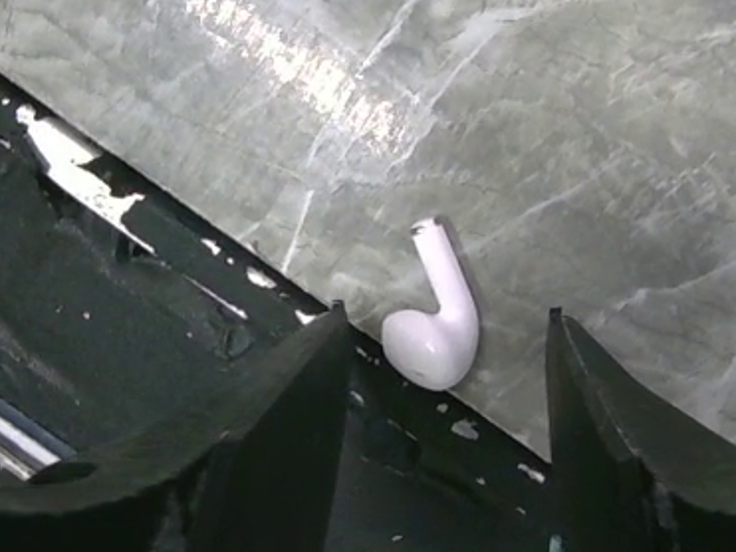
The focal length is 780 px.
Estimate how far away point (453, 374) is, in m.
0.15
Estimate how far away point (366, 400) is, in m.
0.16
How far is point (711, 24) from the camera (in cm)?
13.7
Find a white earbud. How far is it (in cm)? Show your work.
Pixel: (429, 348)
Edge pixels: (416, 382), (456, 253)
Size in pixels = sqrt((456 - 416)^2 + (382 - 253)^2) = 135 px
Real size: about 2.6 cm
Distance = focal length * real size / size in pixels = 780 * 2.6 / 135 = 15.0 cm
